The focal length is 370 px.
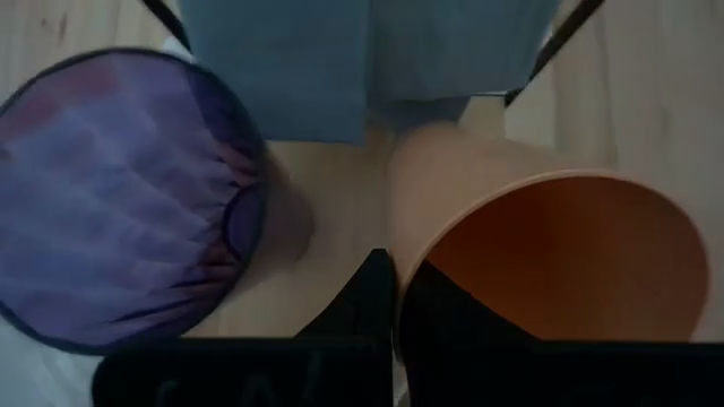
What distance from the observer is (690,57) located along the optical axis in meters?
0.32

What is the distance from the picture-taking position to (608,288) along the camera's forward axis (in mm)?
114

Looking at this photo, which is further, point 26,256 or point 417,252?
point 26,256

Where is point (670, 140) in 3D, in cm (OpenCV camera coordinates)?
(25.9, -5.6, 30.6)

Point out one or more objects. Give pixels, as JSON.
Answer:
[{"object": "purple cup", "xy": [126, 197]}]

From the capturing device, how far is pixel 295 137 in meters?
0.18

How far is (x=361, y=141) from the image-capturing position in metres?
0.18

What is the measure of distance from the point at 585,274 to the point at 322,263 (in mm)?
177

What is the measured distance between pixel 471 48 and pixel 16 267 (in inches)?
7.03

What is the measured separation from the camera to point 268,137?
0.18 meters

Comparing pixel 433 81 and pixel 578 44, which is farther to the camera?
pixel 578 44

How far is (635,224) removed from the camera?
0.10m

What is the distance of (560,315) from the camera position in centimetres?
12.5

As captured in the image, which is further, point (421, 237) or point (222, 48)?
point (222, 48)

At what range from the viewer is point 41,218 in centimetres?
11.4

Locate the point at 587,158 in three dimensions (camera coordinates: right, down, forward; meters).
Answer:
(0.188, -0.040, 0.306)

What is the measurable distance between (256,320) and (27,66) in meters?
0.33

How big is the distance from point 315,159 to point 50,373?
244 mm
